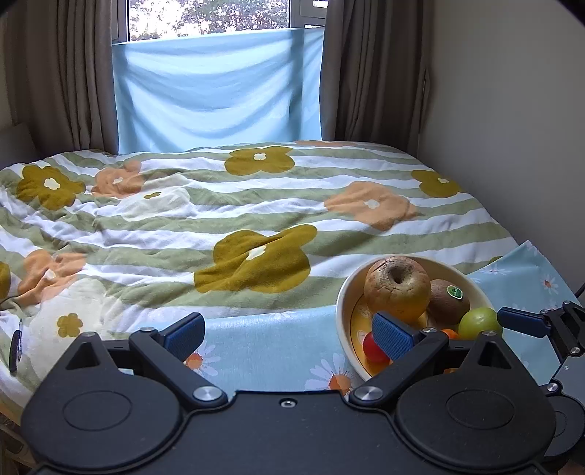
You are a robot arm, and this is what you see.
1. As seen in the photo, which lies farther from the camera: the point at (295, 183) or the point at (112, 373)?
point at (295, 183)
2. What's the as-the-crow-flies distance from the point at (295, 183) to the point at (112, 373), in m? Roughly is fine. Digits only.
0.88
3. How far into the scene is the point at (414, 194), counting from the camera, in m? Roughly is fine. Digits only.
0.89
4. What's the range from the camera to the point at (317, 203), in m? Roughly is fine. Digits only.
0.82
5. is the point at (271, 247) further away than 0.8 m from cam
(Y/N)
N.
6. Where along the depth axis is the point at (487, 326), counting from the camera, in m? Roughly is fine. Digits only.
0.21
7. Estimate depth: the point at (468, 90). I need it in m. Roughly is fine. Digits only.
0.86
